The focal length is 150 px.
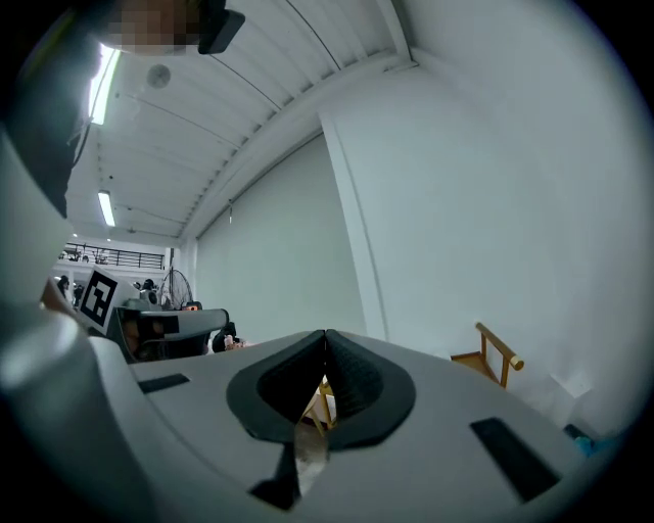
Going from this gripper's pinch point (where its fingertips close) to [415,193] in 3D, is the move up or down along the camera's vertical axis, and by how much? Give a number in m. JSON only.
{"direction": "up", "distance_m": 0.378}

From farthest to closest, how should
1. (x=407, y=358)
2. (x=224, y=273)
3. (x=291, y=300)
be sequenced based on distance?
1. (x=224, y=273)
2. (x=291, y=300)
3. (x=407, y=358)

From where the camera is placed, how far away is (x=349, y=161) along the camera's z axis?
0.89 meters

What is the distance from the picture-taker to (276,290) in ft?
4.31

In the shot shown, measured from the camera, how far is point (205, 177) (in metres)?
1.76

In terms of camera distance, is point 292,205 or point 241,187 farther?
point 241,187

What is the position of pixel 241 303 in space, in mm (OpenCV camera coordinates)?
(-1005, 533, 1621)

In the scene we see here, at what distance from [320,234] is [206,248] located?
250.7cm

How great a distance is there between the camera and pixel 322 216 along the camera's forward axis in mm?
1122

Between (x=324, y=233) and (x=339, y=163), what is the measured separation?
48.8cm

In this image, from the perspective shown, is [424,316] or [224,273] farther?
[224,273]

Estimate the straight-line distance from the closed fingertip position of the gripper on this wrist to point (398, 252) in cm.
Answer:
70.8

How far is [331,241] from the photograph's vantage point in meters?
1.06

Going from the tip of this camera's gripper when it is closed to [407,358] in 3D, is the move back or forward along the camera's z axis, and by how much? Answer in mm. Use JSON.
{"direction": "back", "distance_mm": 43}

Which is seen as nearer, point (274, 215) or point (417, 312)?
point (417, 312)

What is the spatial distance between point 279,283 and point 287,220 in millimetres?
559

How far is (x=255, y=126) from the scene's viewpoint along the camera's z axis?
1282 millimetres

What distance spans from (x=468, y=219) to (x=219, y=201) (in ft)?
9.18

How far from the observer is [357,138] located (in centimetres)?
87.0

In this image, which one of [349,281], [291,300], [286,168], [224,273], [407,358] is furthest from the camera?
[224,273]

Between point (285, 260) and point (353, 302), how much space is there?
0.67 meters

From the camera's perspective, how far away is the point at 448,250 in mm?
597

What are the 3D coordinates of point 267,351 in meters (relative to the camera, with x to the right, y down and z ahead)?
(-0.032, 0.049, 0.070)

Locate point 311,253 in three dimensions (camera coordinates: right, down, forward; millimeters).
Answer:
(-127, -32, 1147)

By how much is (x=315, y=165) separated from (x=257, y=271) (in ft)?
3.76

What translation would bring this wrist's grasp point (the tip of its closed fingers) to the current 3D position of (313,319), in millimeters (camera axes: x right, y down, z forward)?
(-103, 397, 982)

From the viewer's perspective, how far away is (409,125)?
694 millimetres
